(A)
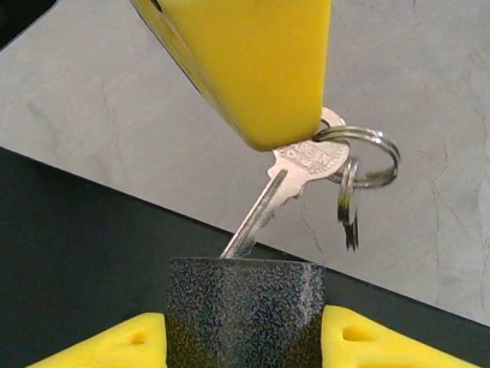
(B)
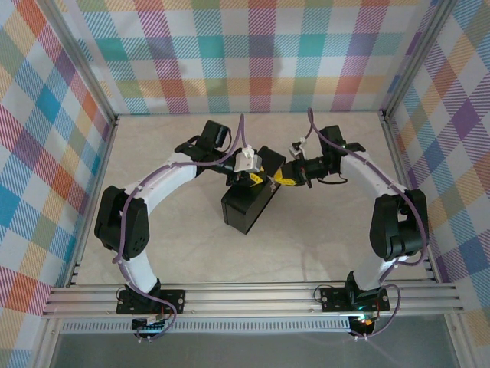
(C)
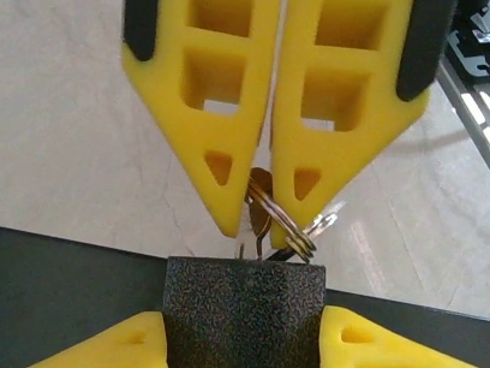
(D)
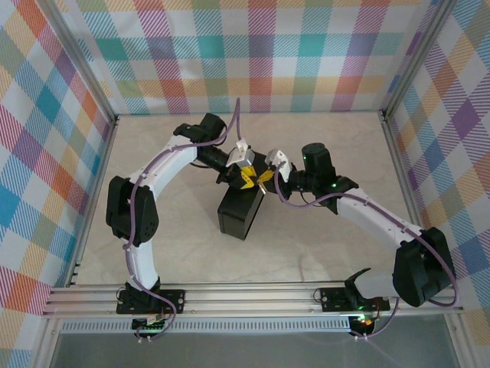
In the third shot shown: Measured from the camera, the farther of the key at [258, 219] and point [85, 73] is point [85, 73].
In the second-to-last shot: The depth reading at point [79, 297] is 10.8 centimetres.
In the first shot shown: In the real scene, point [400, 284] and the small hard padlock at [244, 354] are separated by 21.2 centimetres, point to point.
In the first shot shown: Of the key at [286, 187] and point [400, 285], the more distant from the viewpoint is point [400, 285].
